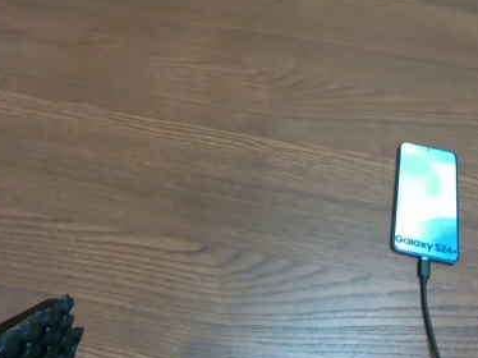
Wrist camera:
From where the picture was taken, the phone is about 19.1 inches away.
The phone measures 3.1 inches across.
